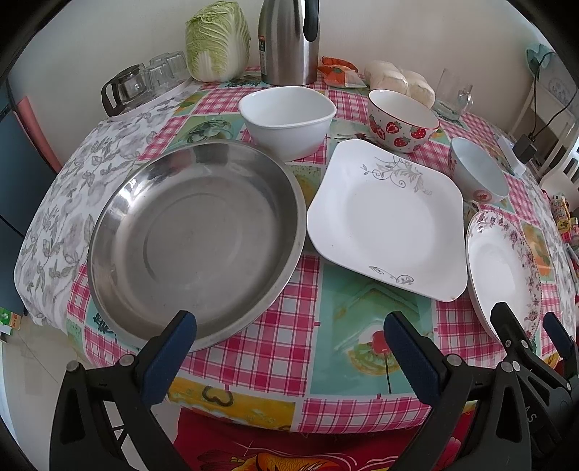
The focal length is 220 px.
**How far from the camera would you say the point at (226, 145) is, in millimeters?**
231 mm

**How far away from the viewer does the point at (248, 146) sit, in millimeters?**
226 mm

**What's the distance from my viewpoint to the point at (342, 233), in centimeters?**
19.8 cm

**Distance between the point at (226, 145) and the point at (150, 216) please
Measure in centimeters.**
12.1 cm

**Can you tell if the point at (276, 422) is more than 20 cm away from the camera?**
no

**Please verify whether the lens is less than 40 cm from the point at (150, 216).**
yes

